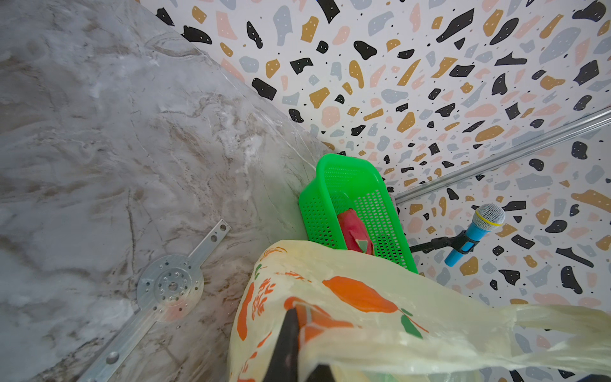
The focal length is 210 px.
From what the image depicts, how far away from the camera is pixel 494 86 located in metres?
0.490

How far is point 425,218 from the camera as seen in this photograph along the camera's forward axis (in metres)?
0.808

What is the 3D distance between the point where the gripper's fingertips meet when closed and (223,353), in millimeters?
226

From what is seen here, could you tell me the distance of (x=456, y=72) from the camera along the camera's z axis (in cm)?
46.3

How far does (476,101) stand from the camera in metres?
0.522

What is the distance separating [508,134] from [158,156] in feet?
2.801

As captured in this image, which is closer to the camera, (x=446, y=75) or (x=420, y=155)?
(x=446, y=75)

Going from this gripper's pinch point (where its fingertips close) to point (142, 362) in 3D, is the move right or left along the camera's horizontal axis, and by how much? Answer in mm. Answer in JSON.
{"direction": "left", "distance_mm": 156}

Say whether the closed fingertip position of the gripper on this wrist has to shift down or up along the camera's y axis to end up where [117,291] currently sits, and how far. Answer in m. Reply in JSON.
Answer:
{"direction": "down", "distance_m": 0.032}

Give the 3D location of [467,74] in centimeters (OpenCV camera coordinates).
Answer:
(36.3, -26.0, 46.7)

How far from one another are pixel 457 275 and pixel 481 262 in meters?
0.078

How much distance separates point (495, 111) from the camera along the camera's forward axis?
0.548 m

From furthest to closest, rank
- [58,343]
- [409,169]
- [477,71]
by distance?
[409,169]
[477,71]
[58,343]

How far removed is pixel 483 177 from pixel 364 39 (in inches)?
24.13

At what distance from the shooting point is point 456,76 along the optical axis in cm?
46.9

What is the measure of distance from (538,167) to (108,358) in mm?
996

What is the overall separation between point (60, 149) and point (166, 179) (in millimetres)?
96

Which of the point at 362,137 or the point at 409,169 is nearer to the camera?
the point at 362,137

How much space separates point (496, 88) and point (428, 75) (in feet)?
0.573

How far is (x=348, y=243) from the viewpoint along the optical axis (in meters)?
0.376

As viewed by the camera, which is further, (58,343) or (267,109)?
(267,109)

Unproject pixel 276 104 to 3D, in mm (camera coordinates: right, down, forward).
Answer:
(-61, -221, 522)

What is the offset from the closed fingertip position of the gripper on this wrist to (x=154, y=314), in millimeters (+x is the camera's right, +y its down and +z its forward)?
(-154, 60, 131)

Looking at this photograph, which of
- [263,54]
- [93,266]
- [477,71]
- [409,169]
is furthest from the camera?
[409,169]

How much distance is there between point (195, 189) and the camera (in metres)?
0.302

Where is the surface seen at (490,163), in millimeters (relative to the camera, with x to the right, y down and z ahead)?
(609, -115, 688)

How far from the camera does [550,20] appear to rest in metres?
0.387
